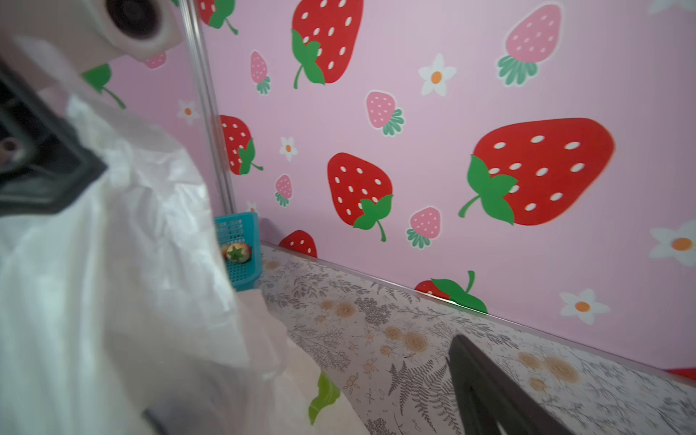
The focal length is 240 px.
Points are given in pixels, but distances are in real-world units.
If I drew a straight line from the point at <490, 418> to the point at <351, 259>, how long would it be? 58.6cm
What's the camera depth reading for the point at <361, 49>? 48.6cm
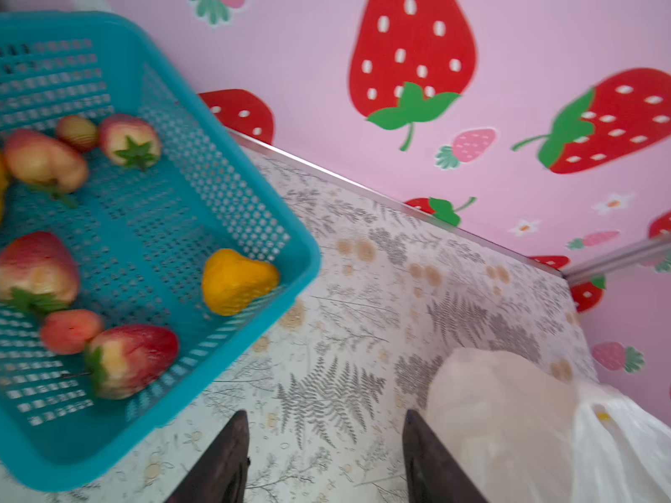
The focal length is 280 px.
If I drew a straight line from the point at <581, 73> to the point at <297, 193>, how long would it be? 41.6cm
What's the camera depth reading for the point at <283, 285>? 29.7cm
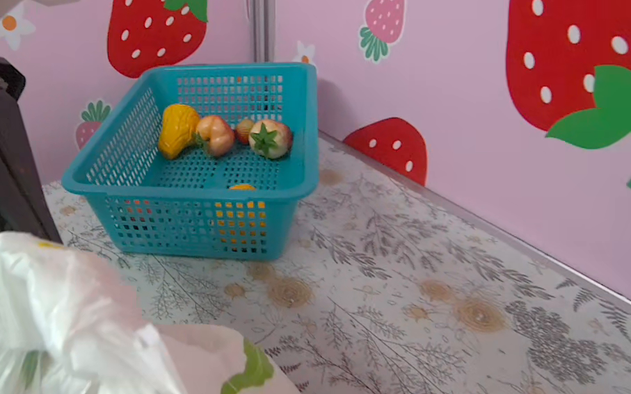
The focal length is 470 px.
If I drew a straight line from the point at <116, 210> to the point at <378, 78>, how long would it be? 41.0cm
What's the camera depth reading for the point at <234, 90>? 73.0cm
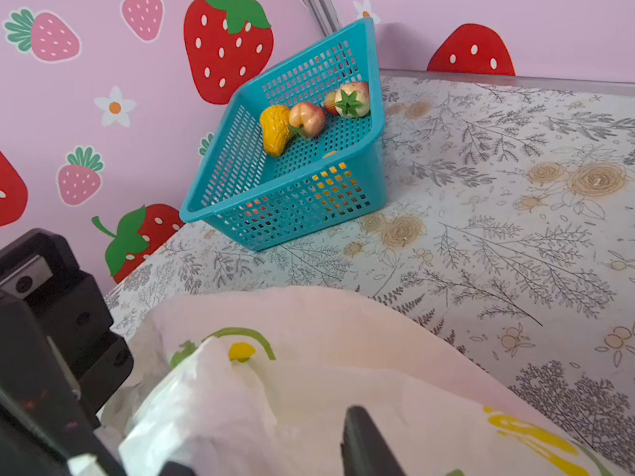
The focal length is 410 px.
If I drew a straight line from the point at <125, 7> to the point at <55, 283>, how long would it be? 60.7cm
What's the camera depth reading for the point at <55, 283>? 15.1cm
